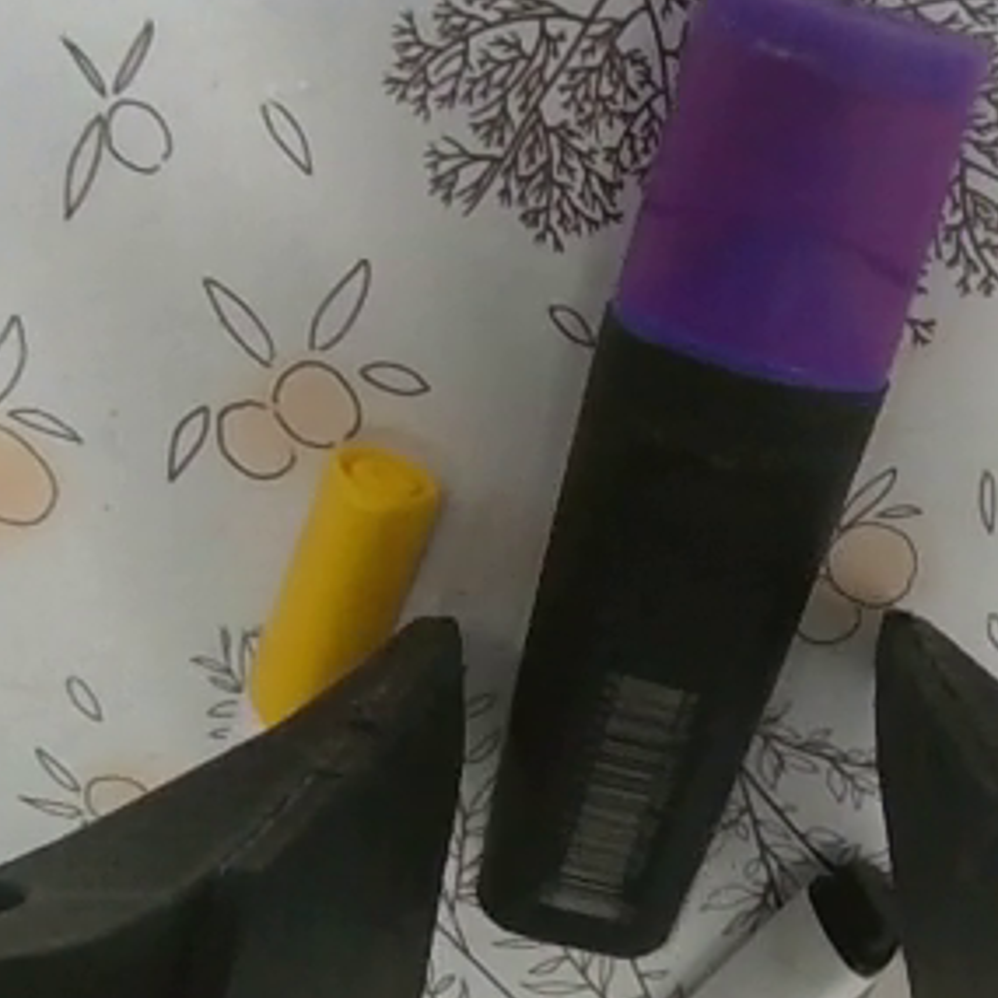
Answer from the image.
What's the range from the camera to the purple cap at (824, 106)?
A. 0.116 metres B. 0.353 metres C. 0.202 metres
A
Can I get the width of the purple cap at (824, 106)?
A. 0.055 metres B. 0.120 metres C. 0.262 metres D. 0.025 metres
D
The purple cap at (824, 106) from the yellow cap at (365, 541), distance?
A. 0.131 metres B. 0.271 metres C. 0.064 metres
C
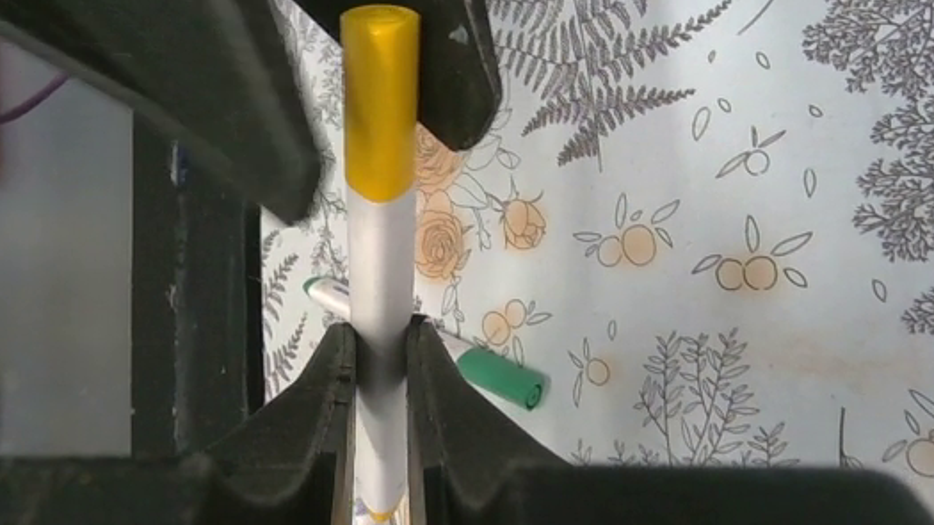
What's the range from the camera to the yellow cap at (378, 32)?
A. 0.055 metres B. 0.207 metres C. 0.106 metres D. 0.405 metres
C
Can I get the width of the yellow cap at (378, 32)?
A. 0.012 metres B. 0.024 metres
A
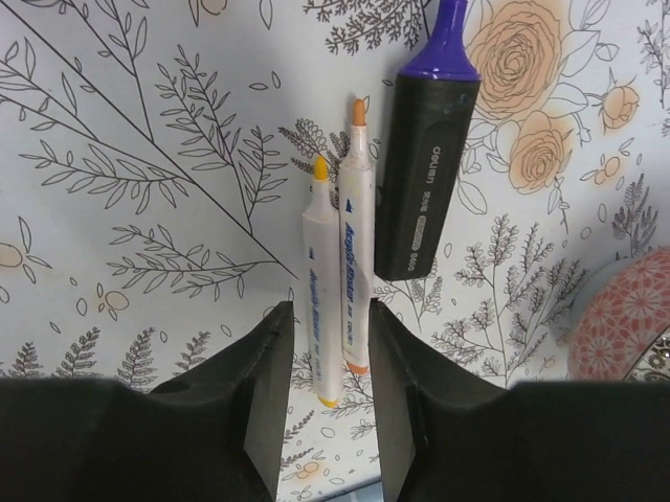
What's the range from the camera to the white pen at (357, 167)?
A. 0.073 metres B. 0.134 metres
B
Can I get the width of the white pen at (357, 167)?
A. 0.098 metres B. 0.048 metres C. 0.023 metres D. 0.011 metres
D
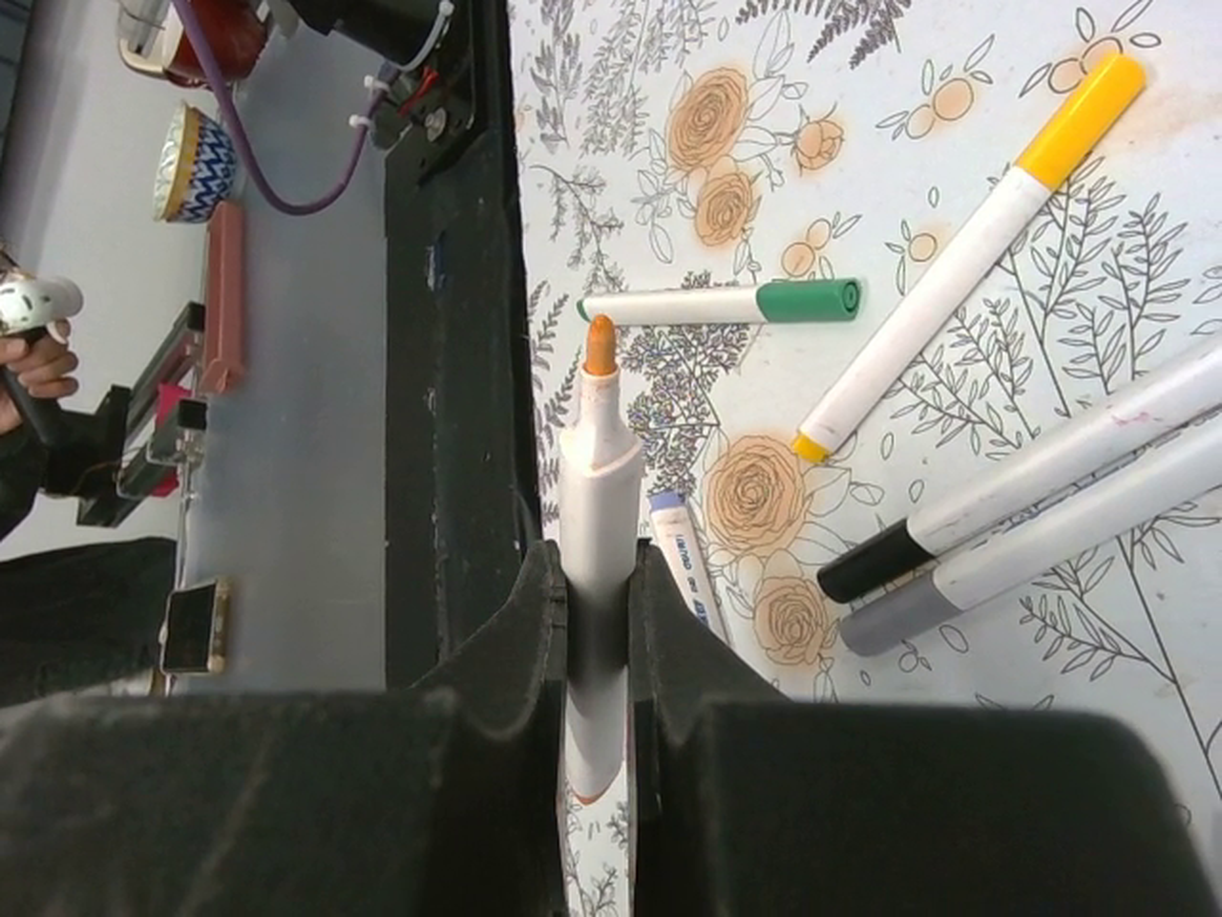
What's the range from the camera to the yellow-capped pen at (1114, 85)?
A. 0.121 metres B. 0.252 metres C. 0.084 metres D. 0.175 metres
D
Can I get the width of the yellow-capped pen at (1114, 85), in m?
0.012 metres
